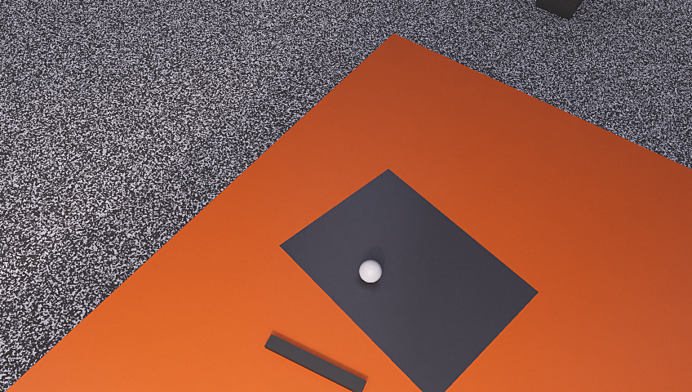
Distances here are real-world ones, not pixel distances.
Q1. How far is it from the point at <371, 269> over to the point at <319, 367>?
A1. Approximately 19 cm.

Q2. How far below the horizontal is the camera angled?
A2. Approximately 52°.

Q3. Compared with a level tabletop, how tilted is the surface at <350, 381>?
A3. Approximately 1°.

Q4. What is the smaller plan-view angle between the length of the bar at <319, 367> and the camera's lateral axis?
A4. Approximately 25°.

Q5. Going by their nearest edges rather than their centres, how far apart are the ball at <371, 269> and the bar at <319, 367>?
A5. Approximately 16 cm.

